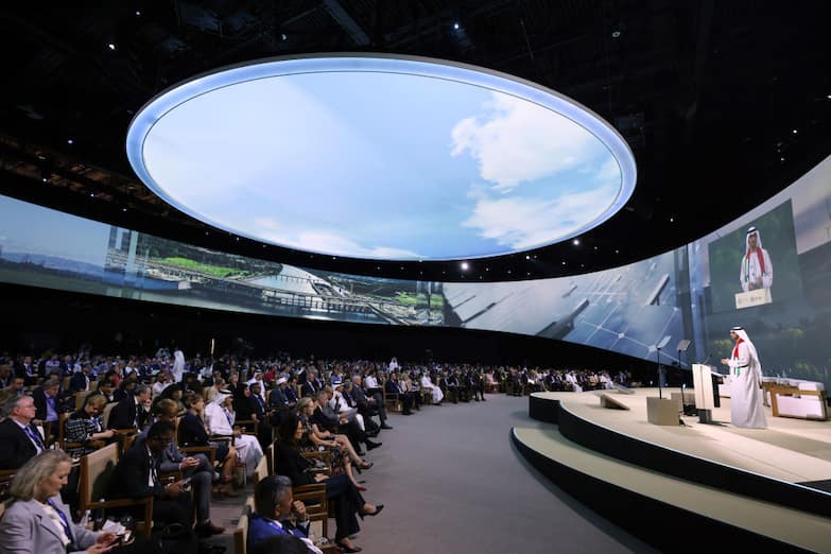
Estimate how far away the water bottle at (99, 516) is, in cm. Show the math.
Endpoints: (99, 499), (100, 530)
Physical size ≈ 21.2 cm
Apparent size = √((100 - 99)² + (530 - 499)²) = 31 px
Focal length ≈ 430 px
Depth = focal length · physical size / apparent size = 430 · 21.2 / 31 = 294.1 cm
